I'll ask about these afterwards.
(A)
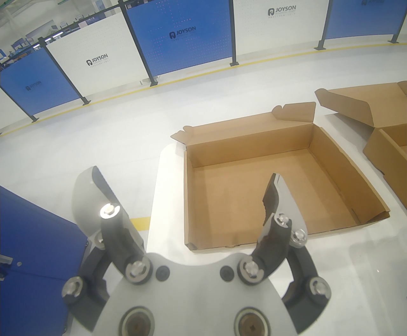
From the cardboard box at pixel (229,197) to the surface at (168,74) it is 3.24 m.
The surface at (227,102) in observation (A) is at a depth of 1.97 m.
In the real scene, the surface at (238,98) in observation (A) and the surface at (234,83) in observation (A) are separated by 0.48 m, point to point.
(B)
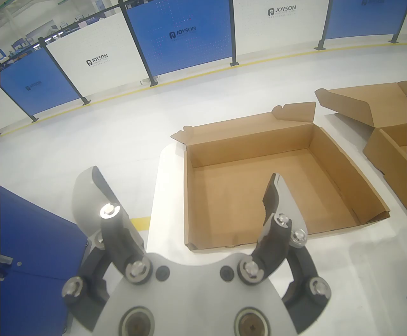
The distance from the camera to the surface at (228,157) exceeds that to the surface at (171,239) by 0.09 m.
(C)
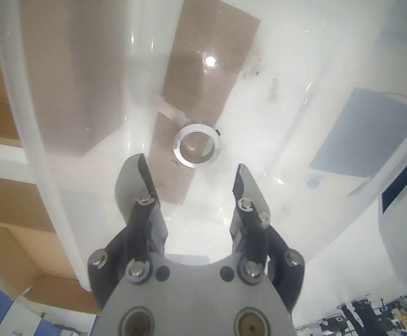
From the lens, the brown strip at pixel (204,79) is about 0.14 m away.
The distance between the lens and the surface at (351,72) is 0.13 m.
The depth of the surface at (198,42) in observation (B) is 2.41 m.
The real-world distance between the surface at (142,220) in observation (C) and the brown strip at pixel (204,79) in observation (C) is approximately 0.13 m.
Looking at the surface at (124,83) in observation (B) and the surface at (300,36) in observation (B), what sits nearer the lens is the surface at (300,36) in observation (B).
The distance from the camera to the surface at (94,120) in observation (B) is 2.48 m.
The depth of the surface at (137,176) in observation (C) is 0.11 m.
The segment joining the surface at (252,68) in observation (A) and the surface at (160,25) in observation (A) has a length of 1.59 m.
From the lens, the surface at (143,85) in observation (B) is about 2.94 m away.
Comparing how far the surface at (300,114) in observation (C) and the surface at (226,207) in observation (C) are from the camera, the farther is the surface at (226,207) in observation (C).
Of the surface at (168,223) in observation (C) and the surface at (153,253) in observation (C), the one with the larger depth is the surface at (168,223) in observation (C).
